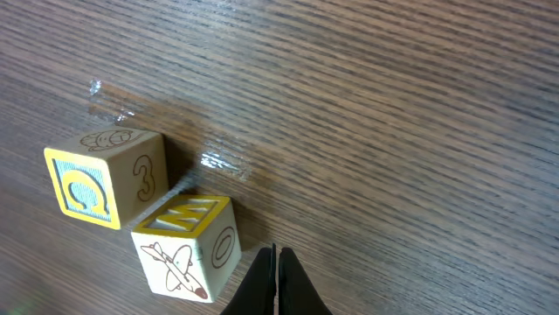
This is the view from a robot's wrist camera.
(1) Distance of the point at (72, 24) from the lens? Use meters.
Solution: 0.113 m
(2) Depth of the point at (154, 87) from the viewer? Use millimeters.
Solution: 112 mm
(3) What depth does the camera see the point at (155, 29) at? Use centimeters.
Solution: 10.3 cm
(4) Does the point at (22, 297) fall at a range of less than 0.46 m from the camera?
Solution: yep
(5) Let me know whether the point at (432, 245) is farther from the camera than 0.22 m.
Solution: nope
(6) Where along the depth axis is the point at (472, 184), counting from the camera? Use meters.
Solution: 0.091 m
